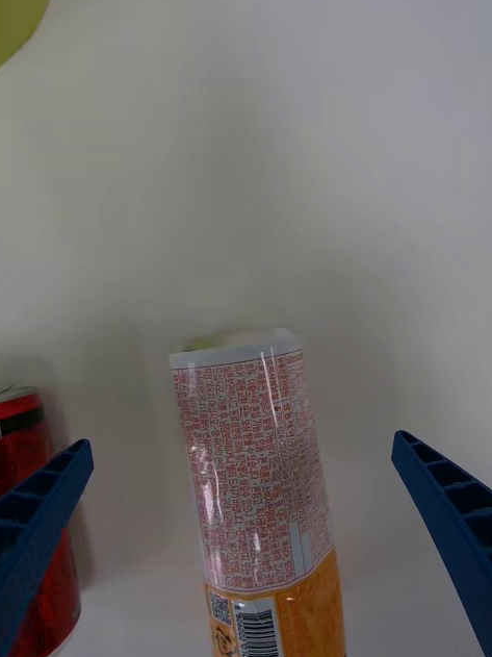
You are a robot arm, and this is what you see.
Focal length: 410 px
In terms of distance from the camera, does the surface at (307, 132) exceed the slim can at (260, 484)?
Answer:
yep
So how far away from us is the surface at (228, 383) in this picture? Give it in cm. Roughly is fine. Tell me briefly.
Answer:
In camera coordinates, the surface at (228, 383) has a depth of 14 cm.
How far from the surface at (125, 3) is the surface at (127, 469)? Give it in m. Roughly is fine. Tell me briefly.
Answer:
The real-world distance between the surface at (127, 469) and the surface at (125, 3) is approximately 0.22 m.
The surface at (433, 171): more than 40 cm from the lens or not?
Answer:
nope
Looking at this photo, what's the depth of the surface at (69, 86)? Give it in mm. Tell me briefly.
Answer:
Seen from the camera, the surface at (69, 86) lies at a depth of 191 mm.
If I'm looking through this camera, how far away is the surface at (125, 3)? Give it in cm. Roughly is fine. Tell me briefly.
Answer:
From the lens, the surface at (125, 3) is about 19 cm away.
